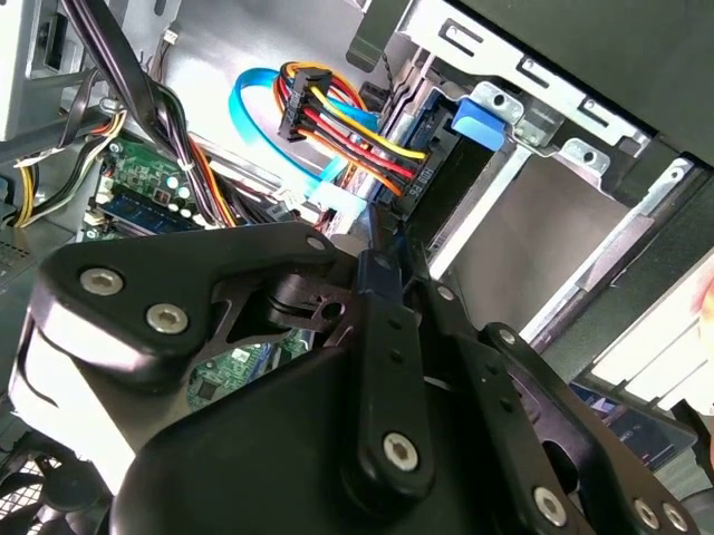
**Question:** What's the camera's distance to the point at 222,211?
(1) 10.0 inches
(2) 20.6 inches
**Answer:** (1)

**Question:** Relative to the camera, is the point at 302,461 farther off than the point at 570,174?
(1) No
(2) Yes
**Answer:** (1)

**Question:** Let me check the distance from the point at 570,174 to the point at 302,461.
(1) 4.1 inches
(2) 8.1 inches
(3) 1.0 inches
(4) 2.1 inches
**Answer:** (2)

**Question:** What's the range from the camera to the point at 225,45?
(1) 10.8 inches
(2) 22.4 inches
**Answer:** (1)

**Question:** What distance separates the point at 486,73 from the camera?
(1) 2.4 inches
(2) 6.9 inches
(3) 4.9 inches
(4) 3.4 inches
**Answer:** (3)

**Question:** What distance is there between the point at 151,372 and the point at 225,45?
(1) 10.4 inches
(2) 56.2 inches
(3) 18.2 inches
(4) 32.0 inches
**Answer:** (1)

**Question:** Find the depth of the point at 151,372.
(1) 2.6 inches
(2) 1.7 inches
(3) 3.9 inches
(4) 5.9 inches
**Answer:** (1)

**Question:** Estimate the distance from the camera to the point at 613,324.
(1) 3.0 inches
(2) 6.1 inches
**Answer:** (2)

